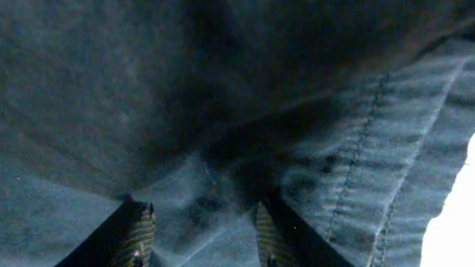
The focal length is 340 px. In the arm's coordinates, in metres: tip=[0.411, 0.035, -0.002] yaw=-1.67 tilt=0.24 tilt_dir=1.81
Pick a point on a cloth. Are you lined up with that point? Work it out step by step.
Cloth: at (121, 41)
Going straight down, the gripper lands at: (205, 201)
Gap right in the picture ≈ -0.023 m
Gap up in the picture ≈ 0.046 m
Picture right, in the arm's axes = (cos(yaw), sin(yaw)) = (cos(-1.67), sin(-1.67)) = (-0.099, -0.995)
Picture up, in the arm's axes = (-sin(yaw), cos(yaw)) = (0.995, -0.099)
Move = gap right × picture right + gap up × picture up = -0.023 × (-0.099, -0.995) + 0.046 × (0.995, -0.099) = (0.048, 0.018) m
Target = tip + move = (0.411, 0.035) + (0.048, 0.018) = (0.459, 0.053) m
Length of the move = √(0.048² + 0.018²) = 0.051 m
Lined up (within 0.02 m)? 0.051 ≥ 0.02, so no
